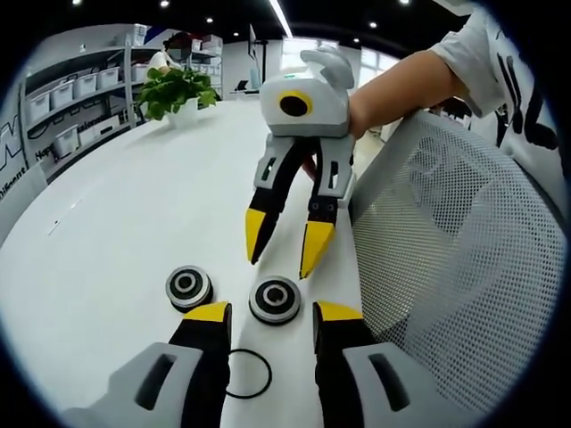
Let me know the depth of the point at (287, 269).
Around 18.1 centimeters.
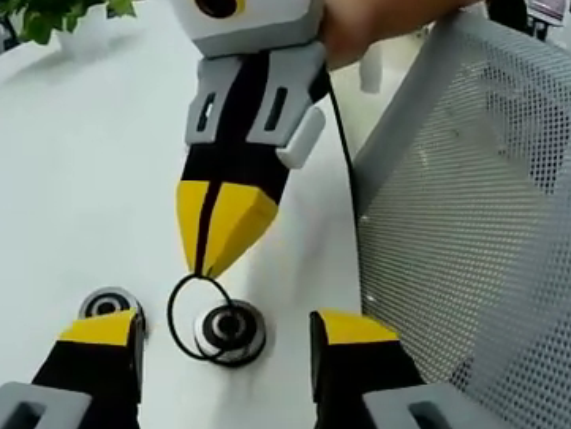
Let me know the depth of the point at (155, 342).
Around 19.0 centimeters.
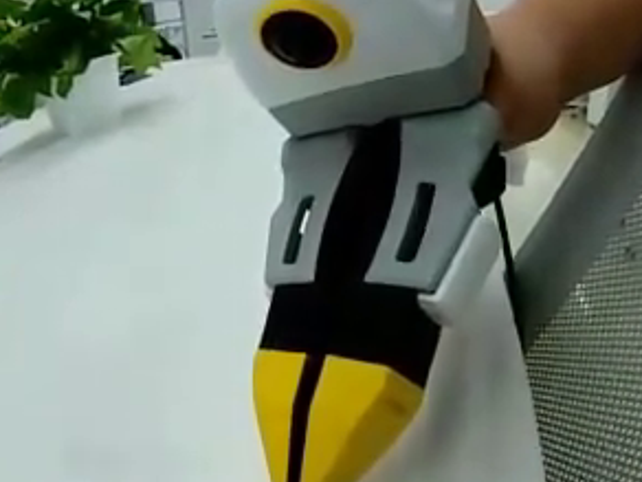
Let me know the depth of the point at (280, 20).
Around 12.0 centimeters.
